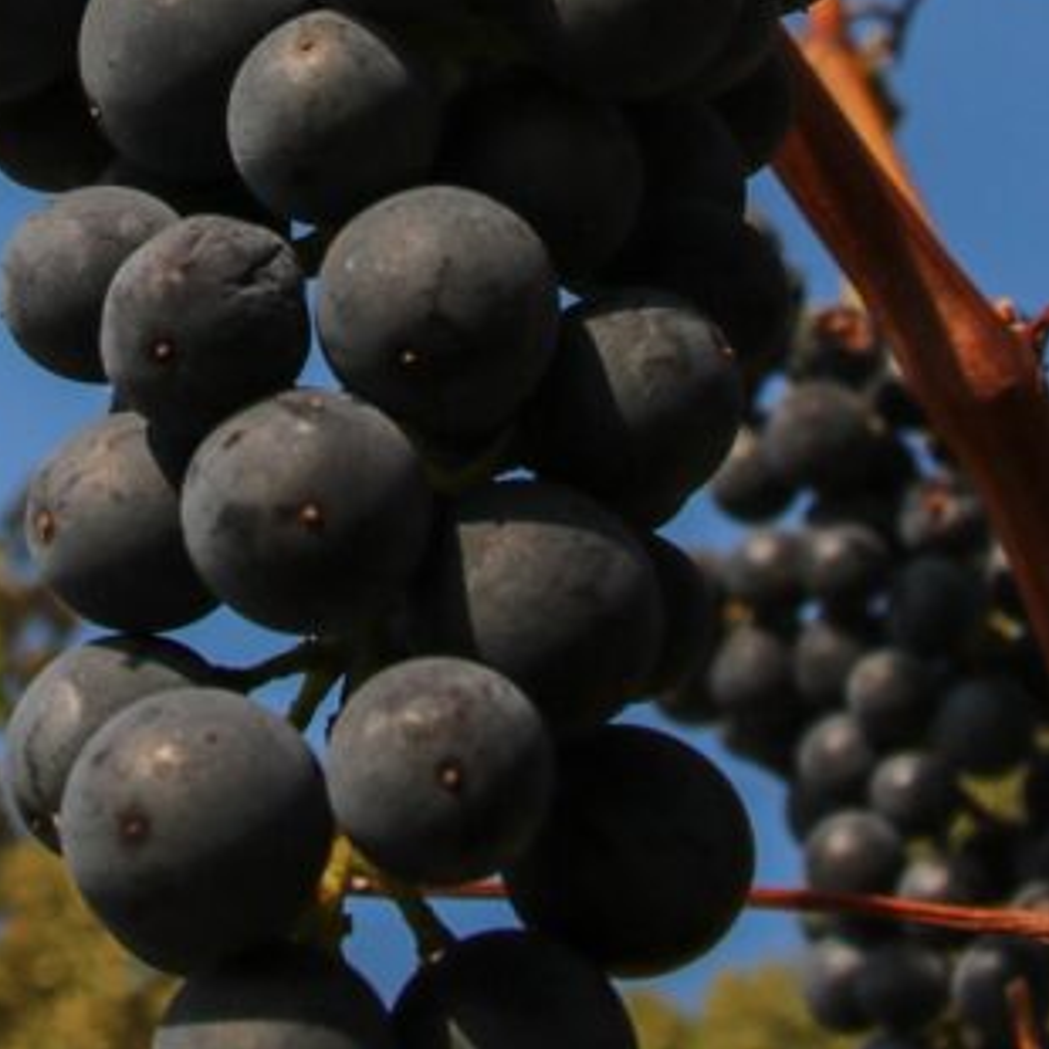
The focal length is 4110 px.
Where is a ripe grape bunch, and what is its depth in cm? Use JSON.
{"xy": [323, 65], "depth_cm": 24.0}
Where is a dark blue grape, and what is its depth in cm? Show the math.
Location: (194, 827)
Endpoints: (187, 972), (201, 688)
Span in pixels = sqrt((201 - 187)^2 + (972 - 688)^2) = 284 px
Real span ≈ 1.6 cm
Depth = focal length * real span / span in pixels = 4110 * 1.6 / 284 = 23.2 cm
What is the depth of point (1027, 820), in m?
0.42
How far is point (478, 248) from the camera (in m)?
0.23
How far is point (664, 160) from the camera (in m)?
0.25
